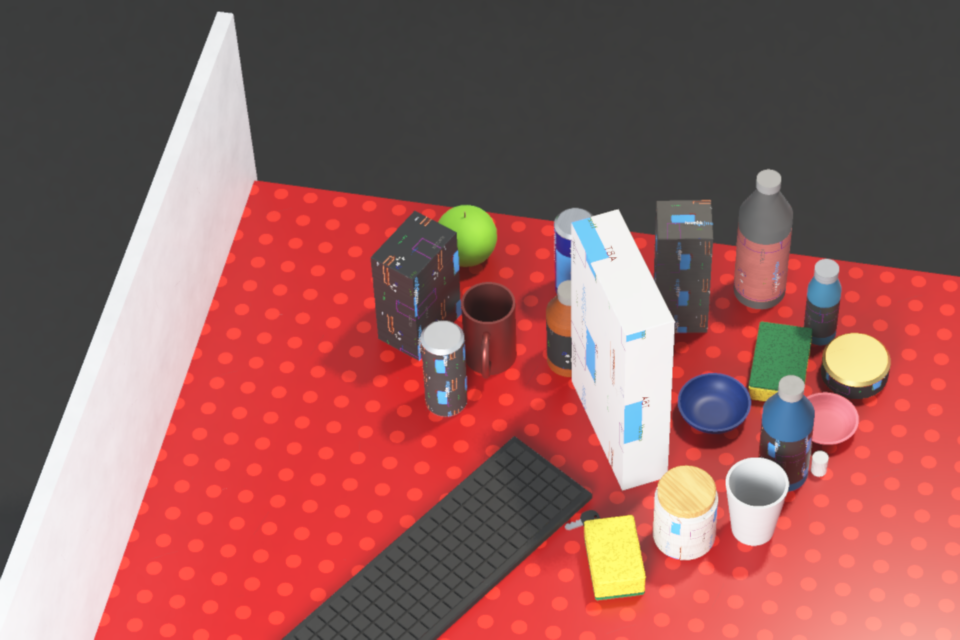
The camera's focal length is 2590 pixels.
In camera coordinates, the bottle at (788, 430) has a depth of 3.1 m.
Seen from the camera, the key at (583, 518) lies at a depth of 3.1 m.
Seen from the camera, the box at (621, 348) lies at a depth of 3.0 m.
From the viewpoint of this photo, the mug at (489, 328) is 3.2 m away.
